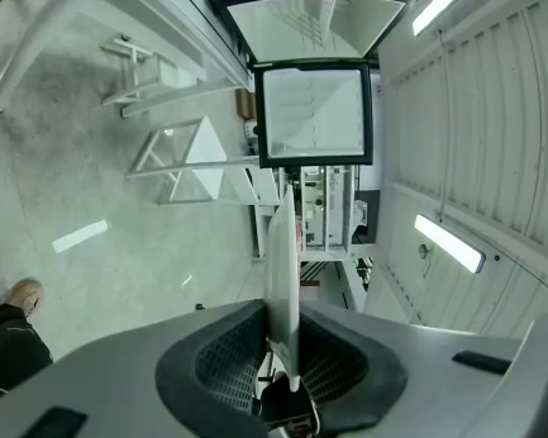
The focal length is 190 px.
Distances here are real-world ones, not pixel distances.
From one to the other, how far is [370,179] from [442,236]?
9.066 ft

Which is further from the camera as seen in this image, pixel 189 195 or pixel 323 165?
pixel 189 195

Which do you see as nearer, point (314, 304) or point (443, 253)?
point (314, 304)

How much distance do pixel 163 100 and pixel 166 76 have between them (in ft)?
0.55

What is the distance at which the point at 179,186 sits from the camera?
1.46 m

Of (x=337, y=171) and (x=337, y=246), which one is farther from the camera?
(x=337, y=246)

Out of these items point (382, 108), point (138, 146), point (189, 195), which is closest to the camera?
point (138, 146)

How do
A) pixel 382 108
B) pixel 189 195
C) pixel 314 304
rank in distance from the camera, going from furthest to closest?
pixel 382 108 > pixel 189 195 > pixel 314 304

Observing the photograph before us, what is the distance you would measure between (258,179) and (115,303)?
1.05 metres

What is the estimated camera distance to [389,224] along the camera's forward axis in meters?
3.64

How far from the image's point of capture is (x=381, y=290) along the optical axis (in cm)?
391.0

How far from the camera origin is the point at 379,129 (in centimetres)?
375.5

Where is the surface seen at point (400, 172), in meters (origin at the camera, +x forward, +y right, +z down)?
(3.195, 2.412, -0.853)

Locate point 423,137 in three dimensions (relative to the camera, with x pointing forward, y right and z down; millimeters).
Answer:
(2344, 2298, -1223)

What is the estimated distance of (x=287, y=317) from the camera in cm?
9.4

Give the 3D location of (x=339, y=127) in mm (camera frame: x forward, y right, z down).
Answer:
(677, 257, -356)

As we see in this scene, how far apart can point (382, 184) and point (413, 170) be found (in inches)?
29.98

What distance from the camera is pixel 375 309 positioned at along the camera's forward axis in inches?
157.24

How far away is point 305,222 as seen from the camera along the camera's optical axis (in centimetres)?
352.8

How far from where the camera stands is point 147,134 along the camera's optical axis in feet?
3.56

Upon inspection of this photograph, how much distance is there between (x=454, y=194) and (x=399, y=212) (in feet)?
4.91

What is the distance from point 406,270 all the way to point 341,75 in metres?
3.55

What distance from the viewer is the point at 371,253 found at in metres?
3.90
